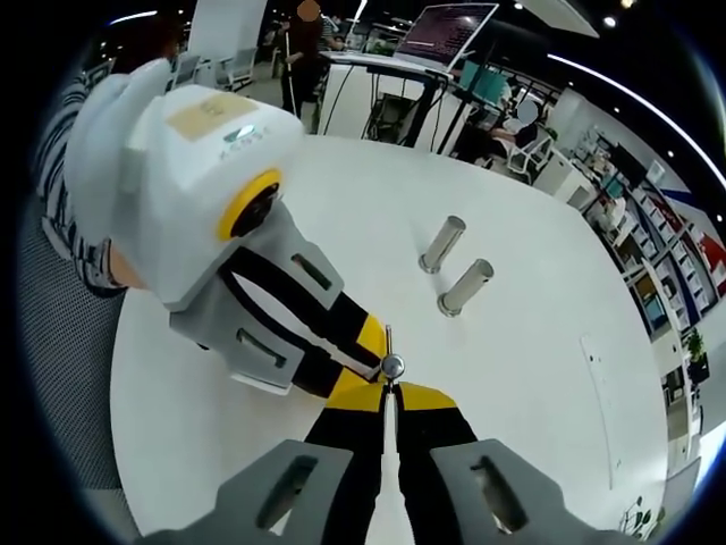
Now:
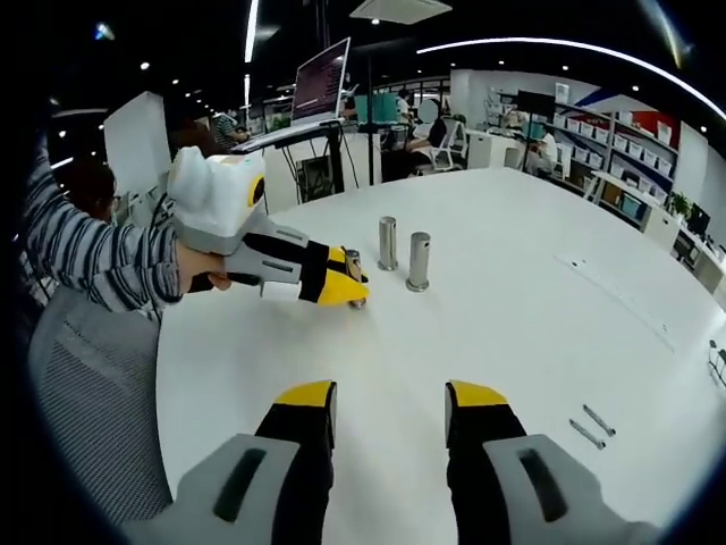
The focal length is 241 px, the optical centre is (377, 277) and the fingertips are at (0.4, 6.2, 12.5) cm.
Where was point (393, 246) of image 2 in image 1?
[446, 251]
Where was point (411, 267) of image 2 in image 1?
[454, 286]
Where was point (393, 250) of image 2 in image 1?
[444, 254]
